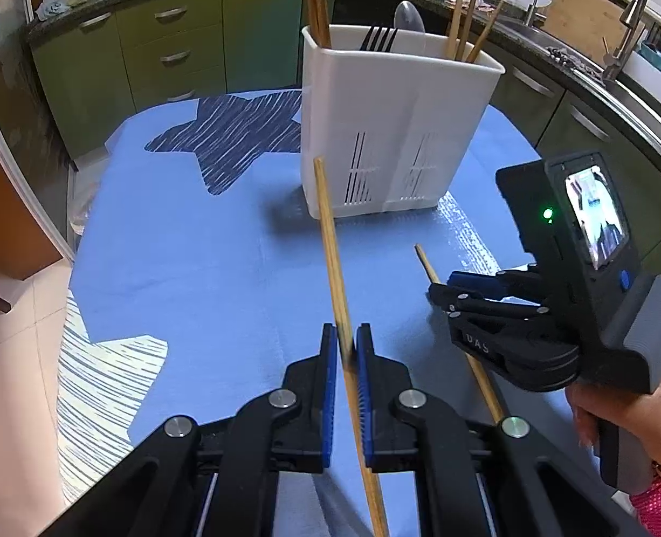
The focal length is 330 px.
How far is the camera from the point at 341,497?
0.568 feet

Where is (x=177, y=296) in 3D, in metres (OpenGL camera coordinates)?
(-0.120, -0.023, -0.240)

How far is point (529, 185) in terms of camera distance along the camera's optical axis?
11.5 cm

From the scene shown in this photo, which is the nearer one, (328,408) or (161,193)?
(328,408)

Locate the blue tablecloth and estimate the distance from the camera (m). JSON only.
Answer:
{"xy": [198, 277], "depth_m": 0.251}

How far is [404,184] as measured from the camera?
273mm

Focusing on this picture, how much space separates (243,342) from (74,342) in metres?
0.147

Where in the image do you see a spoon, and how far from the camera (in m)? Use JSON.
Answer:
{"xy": [411, 15], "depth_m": 0.196}

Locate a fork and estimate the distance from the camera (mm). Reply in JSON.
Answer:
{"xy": [379, 38], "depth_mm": 205}

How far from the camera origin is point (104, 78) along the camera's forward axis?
1017mm

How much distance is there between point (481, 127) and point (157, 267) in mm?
455

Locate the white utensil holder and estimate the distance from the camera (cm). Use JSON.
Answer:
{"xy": [392, 126], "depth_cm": 21.5}

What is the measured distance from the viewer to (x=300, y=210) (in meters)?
0.298

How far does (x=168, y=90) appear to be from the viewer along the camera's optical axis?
49.98 inches

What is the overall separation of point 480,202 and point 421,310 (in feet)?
0.516

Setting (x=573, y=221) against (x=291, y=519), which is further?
(x=291, y=519)

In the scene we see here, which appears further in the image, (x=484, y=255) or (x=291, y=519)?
(x=484, y=255)

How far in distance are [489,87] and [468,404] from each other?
0.762ft

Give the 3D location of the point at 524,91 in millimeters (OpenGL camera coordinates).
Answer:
(484, 439, -639)

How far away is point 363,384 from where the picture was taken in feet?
0.299

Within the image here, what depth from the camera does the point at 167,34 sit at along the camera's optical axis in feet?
3.382
